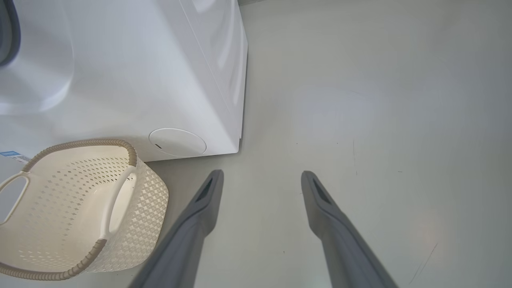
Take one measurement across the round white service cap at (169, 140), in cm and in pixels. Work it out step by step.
Real size ≈ 10.8 cm
Edges: (149, 137), (206, 147)
Size in the image = √((206 − 149)² + (147 − 137)²) = 58 px
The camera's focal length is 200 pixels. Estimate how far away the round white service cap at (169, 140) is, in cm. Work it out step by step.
Depth = focal length × real size ÷ size in the image = 200 × 10.8 ÷ 58 = 37.2 cm
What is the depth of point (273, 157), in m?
0.41
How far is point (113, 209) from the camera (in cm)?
28.6
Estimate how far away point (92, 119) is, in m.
0.33
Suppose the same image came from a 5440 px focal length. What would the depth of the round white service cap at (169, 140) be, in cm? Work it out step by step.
Depth = focal length × real size ÷ size in the image = 5440 × 10.8 ÷ 58 = 1013.0 cm
